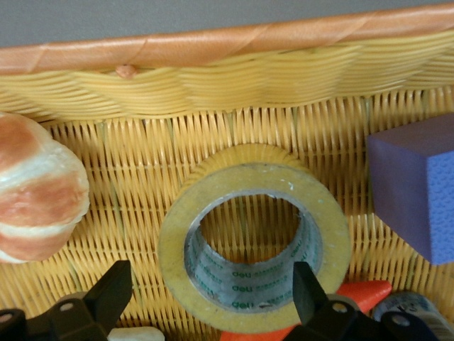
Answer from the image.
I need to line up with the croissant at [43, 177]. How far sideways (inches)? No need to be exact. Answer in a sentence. I need to move sideways to line up with the croissant at [43, 177], and the move is 4 inches to the left.
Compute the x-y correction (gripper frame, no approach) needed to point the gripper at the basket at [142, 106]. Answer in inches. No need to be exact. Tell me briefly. It's 2 inches to the left and 4 inches up.
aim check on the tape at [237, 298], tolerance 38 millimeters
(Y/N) Y
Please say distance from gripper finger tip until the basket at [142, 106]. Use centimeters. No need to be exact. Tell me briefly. The basket at [142, 106] lies roughly 11 centimeters from the fingertips.
